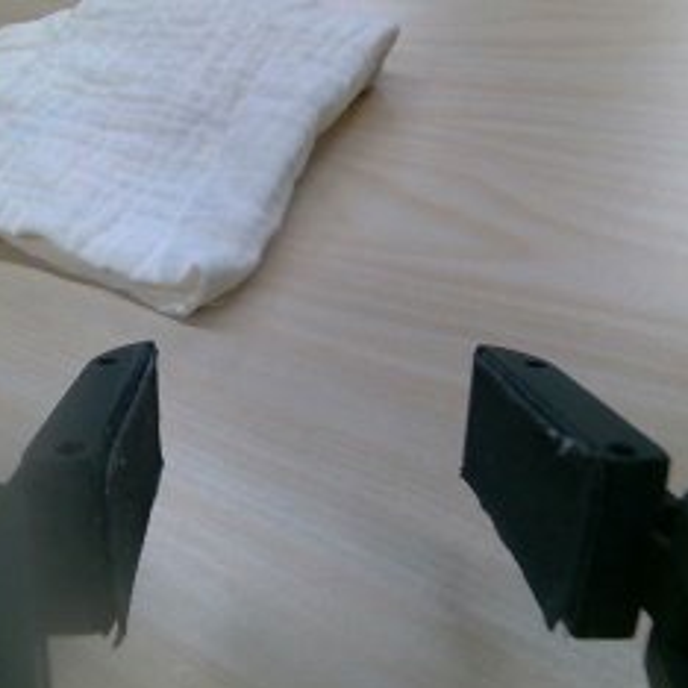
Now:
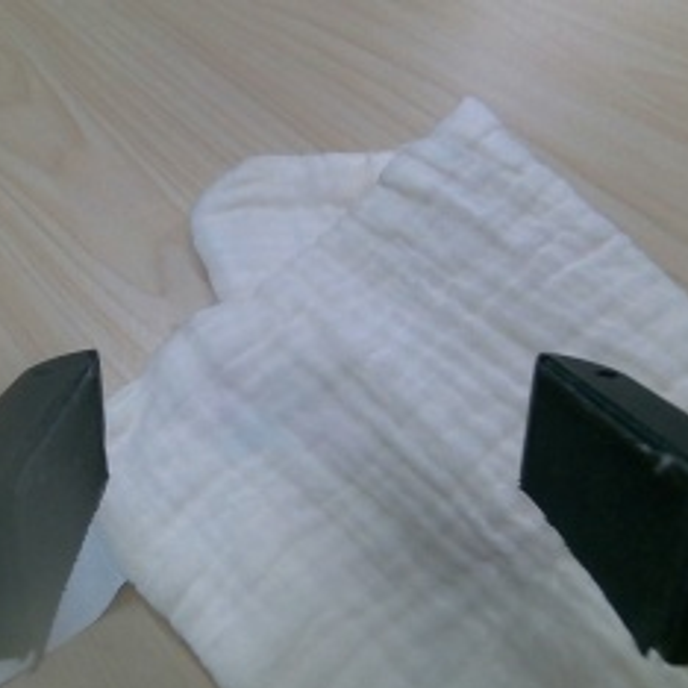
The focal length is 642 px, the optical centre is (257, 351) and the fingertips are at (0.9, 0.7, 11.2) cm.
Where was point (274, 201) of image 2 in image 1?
[27, 45]
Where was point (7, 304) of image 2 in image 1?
out of view
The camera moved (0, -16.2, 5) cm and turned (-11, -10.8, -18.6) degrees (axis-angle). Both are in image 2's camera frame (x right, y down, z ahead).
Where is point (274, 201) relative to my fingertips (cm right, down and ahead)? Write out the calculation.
Same point in image 1: (27, 45)
Lens distortion: small
Without the rotation = (27, 45) rotated by (11, 10.8, 18.6) degrees = (272, -153)
Disparity in y = -153 − 201 = -354 px
Pixels from centre = -153 − 351 = -504 px
Depth = (focal length × move down − pixels from centre × move ahead) / disparity = (642 × (-16.2) − (-504) × 5) / (-354) = (-10400.4 − (-2520)) / (-354) = -7880.4 / (-354) = 22.3 cm
Right of the camera = (x − centre x) × depth / focal length = (274 − 257) × 22.3 / 642 = 0.6 cm
Down from the camera = (y − centre y) × depth / focal length = (201 − 351) × 22.3 / 642 = -5.2 cm
From the fingertips = (right, down, depth) − fingertips = (0.6, -5.2, 22.3) − (0.9, 0.7, 11.2) = (-0.3, -5.9, 11.1) cm
Is that point where the fingertips would close? no
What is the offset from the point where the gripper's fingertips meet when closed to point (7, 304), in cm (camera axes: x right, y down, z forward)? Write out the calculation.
Same point in image 1: out of view, so can't triangulate
Estimated depth ≈ 22.3 cm
Right of the camera = (x − centre x) × depth / focal length = (7 − 257) × 22.3 / 642 = -8.7 cm
Down from the camera = (y − centre y) × depth / focal length = (304 − 351) × 22.3 / 642 = -1.6 cm
From the fingertips = (right, down, depth) − fingertips = (-8.7, -1.6, 22.3) − (0.9, 0.7, 11.2) = (-9.6, -2.3, 11.1) cm
Is that point where the fingertips would close? no
